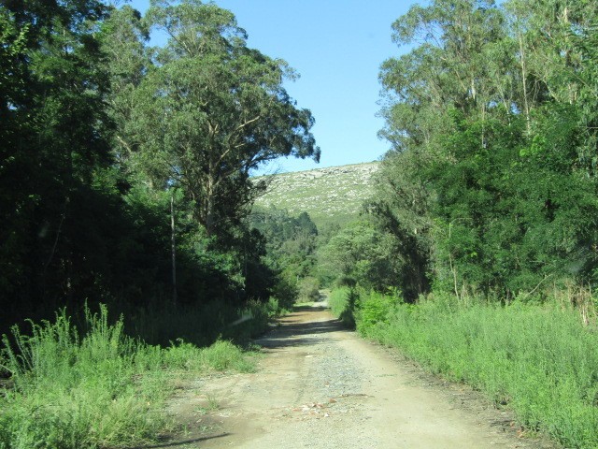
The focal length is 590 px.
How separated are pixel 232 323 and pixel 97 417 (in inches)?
724

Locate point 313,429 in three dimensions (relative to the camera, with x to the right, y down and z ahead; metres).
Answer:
(0.19, 2.63, 7.50)

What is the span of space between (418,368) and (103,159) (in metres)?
13.4

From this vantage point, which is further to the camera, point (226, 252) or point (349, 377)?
point (226, 252)

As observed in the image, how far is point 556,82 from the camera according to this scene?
16.8 meters

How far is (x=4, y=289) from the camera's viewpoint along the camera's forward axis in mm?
12438

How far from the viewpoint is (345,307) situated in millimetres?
37562

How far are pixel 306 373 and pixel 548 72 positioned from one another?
68.0 feet

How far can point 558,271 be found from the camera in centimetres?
1634

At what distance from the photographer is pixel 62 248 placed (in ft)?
52.7

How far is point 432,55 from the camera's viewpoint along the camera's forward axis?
119 feet

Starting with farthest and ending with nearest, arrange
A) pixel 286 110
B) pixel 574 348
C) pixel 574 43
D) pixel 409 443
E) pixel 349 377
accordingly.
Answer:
pixel 286 110 → pixel 574 43 → pixel 349 377 → pixel 574 348 → pixel 409 443

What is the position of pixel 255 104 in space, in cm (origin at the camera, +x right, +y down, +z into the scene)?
(-254, -701, 3419)

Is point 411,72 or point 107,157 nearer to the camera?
point 107,157

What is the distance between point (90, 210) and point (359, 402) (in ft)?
36.6

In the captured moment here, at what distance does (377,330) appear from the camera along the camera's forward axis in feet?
69.1

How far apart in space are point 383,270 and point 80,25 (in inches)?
1378

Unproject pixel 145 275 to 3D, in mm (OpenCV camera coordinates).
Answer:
(-6088, 2017, 23203)

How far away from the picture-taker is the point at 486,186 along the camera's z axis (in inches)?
846

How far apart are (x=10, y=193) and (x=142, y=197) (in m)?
13.8

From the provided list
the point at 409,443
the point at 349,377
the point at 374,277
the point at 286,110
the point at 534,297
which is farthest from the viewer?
the point at 374,277

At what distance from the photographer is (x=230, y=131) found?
34.9m
